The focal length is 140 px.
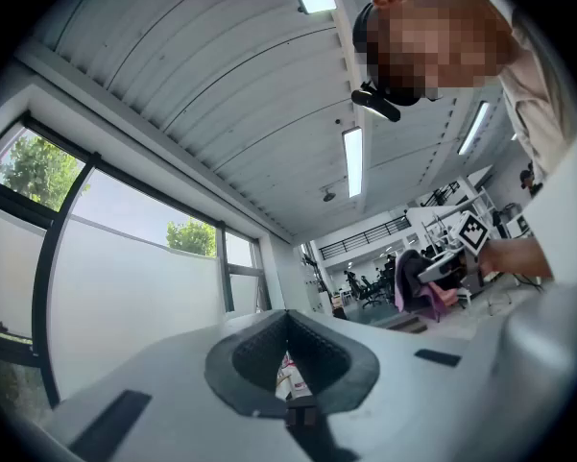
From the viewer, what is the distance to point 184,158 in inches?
47.36

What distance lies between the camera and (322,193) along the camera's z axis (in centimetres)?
256.3

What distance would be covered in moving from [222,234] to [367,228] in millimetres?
4601

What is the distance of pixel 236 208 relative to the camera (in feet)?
6.615

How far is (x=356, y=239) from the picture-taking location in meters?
4.715

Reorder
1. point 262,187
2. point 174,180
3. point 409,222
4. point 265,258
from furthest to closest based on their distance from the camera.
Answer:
point 409,222, point 265,258, point 262,187, point 174,180

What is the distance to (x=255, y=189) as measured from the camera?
208.7cm

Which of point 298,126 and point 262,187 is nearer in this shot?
point 298,126

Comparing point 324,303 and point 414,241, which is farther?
point 414,241

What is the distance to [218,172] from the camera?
64.55 inches

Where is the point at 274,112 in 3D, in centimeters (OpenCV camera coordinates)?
(-13.3, -116.4, 119.8)

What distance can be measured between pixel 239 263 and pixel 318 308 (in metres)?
1.580

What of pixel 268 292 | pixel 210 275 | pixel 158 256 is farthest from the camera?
pixel 268 292

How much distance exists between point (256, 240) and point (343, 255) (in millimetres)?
3237

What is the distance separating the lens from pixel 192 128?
1078 millimetres

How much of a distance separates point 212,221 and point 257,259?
3.624 ft

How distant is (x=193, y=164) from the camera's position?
130.2cm

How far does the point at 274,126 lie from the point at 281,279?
7.158 ft

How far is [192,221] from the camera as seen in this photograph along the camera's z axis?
5.372ft

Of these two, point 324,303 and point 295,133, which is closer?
point 295,133

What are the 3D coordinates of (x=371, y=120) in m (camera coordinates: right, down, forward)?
(0.923, -1.235, 1.274)

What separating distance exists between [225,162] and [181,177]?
20.89 inches

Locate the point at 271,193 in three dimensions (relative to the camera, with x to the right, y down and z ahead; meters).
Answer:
(-0.272, -0.597, 2.248)
